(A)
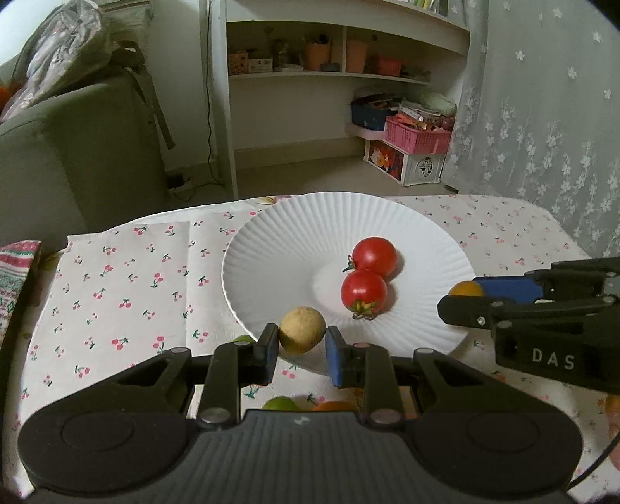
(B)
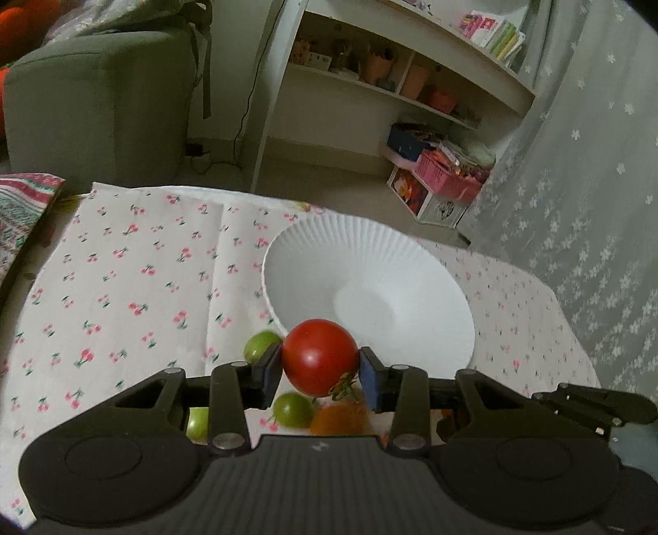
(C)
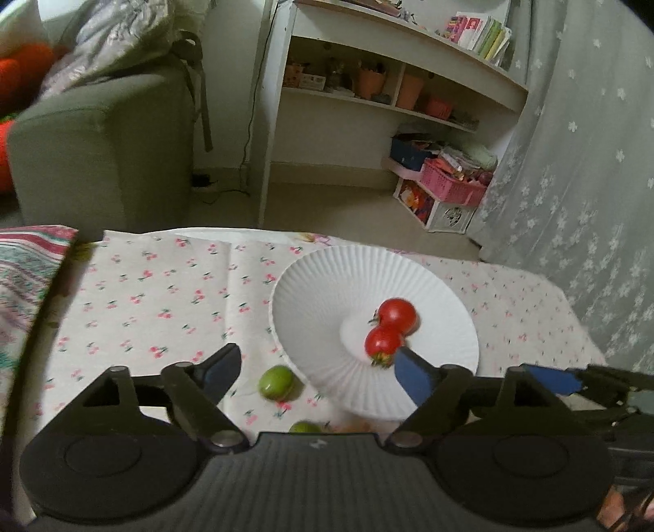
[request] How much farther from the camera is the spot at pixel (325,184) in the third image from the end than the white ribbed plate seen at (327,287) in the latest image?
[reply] 81.9 centimeters
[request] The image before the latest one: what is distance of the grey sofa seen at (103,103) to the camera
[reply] Approx. 23.0 centimeters
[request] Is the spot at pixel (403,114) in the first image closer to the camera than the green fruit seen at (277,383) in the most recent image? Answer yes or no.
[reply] No
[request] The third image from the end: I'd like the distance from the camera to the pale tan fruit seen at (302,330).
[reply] Approx. 14.4 centimeters
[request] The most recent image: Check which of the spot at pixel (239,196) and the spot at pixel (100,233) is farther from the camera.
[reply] The spot at pixel (239,196)
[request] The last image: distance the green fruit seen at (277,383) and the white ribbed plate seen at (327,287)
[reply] Approx. 12.4 centimeters
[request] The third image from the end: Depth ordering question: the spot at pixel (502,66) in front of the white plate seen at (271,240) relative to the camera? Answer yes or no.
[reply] No
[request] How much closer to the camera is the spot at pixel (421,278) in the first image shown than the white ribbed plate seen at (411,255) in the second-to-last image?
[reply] 9.7 centimeters
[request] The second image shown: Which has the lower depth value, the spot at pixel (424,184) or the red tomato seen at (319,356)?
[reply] The red tomato seen at (319,356)
